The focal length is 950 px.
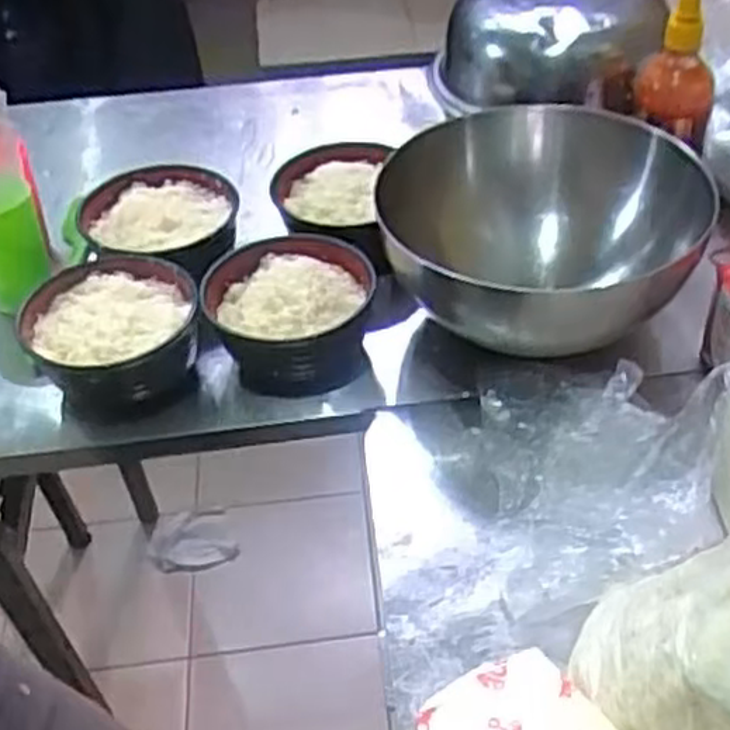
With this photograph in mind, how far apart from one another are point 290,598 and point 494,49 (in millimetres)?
913

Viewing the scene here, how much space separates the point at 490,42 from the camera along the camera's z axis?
0.984m

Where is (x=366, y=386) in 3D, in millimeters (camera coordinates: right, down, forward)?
(2, 19, 827)

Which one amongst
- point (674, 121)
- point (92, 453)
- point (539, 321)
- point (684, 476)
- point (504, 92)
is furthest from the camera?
point (504, 92)

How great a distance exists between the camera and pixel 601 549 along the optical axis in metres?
0.611

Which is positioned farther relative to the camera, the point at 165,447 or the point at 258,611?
the point at 258,611

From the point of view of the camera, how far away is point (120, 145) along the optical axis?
1.159 m

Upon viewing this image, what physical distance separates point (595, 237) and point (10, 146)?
0.515 meters

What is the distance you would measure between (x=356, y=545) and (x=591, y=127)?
2.944 ft

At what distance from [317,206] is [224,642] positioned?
0.831 m

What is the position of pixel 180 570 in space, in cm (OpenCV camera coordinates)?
(-30.6, 34.3, 159.0)

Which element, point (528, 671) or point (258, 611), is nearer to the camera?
point (528, 671)

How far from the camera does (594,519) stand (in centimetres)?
64.8

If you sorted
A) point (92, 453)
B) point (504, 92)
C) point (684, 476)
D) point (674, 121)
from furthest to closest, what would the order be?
point (504, 92)
point (674, 121)
point (92, 453)
point (684, 476)

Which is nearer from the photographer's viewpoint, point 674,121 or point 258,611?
point 674,121

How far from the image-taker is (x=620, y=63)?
967 mm

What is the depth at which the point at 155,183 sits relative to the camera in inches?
38.24

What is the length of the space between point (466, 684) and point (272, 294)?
40.5 cm

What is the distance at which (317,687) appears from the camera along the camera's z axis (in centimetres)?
139.8

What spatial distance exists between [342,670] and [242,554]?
28.6 cm

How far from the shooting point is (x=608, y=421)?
67.3cm

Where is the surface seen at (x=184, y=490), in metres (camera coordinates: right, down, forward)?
(-0.307, 0.217, 1.654)

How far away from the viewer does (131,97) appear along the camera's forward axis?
1.216 metres
